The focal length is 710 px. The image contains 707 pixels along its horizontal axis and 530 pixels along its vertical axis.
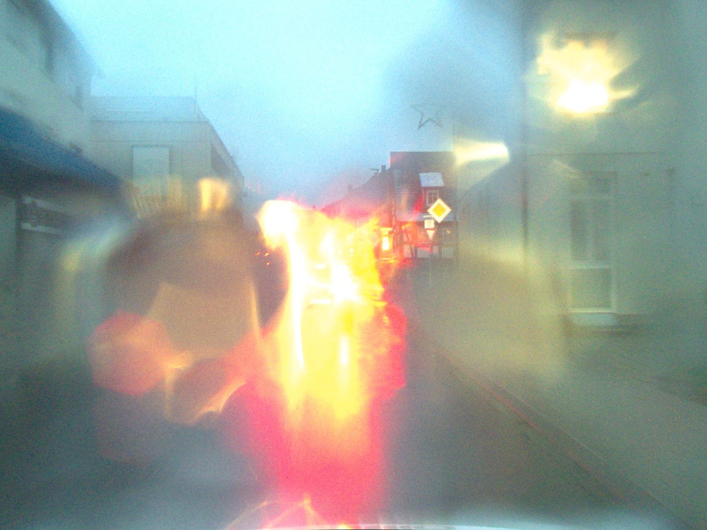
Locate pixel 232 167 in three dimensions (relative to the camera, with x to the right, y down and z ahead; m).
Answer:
(-11.79, -9.06, 69.36)

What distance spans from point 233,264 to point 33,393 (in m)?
43.7

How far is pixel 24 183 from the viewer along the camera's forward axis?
2016 centimetres

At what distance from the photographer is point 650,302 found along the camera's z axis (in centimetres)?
1377

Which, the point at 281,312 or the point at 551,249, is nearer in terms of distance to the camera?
the point at 551,249

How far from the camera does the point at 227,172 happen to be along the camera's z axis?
69.7 meters

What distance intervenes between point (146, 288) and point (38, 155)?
5089mm

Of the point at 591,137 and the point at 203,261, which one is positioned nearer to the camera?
the point at 591,137

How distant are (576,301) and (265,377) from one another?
7613mm

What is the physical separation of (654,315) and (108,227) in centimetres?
2190

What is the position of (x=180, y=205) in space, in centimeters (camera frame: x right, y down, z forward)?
(-1295, -426, 5376)

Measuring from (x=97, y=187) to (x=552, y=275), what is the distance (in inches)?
711

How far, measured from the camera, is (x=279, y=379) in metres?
8.84

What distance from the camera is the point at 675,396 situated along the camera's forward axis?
7.42 metres

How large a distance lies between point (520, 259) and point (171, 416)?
8.75 metres

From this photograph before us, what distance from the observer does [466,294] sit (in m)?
21.9

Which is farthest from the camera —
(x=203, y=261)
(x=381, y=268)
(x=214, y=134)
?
(x=214, y=134)

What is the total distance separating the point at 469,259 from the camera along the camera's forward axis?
2062 cm

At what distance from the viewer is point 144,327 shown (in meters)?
18.6

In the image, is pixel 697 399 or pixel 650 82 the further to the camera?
pixel 650 82

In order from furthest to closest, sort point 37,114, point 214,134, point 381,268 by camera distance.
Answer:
point 214,134, point 381,268, point 37,114

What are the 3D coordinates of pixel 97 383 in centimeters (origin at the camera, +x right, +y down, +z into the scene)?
(-653, 288, 1830)

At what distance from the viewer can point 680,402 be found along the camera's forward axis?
23.2 ft
